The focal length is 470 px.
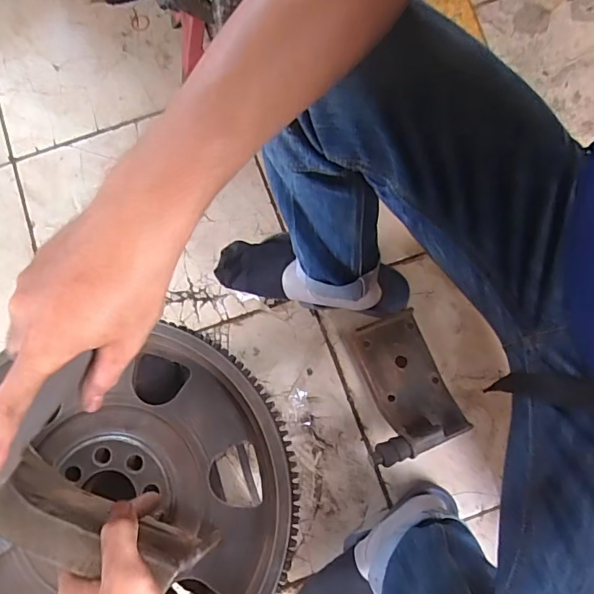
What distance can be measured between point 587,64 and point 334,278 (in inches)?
25.26

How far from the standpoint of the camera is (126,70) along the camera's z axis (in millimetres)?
904

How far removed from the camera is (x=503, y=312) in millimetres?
475

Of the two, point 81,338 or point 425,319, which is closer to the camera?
point 81,338

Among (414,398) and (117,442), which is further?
(414,398)

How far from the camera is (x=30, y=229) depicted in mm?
811

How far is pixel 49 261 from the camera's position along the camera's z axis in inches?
9.82

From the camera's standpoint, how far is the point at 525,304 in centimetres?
45.5

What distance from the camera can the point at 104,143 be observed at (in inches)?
34.01

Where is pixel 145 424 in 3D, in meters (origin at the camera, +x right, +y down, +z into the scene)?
(-0.135, 0.114, 0.408)

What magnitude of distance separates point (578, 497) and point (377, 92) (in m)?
0.326

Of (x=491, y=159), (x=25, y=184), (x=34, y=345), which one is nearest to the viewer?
(x=34, y=345)

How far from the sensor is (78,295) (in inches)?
9.61

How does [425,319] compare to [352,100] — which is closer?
[352,100]

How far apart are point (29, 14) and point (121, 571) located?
1023mm

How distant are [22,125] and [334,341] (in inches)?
26.45

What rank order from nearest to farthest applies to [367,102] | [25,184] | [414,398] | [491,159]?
[367,102] < [491,159] < [414,398] < [25,184]

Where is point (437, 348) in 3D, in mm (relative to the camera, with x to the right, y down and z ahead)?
(222, 86, 758)

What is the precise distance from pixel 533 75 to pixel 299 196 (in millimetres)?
622

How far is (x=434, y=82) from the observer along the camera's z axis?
0.364m

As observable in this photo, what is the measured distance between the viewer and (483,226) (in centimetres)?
43.5

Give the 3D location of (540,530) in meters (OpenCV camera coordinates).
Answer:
(0.174, 0.168, 0.329)

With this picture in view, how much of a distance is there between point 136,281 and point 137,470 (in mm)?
219
